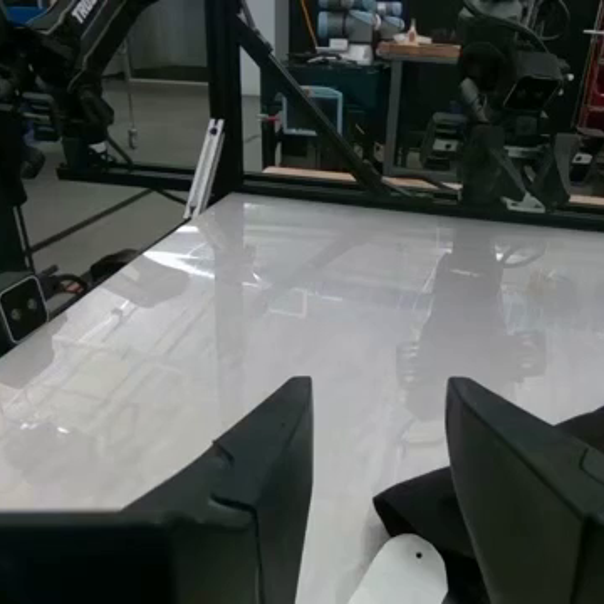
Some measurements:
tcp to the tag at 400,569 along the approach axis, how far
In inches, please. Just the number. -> 3.6
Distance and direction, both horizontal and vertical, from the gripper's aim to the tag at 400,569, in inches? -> right: 0.9; down: 5.6
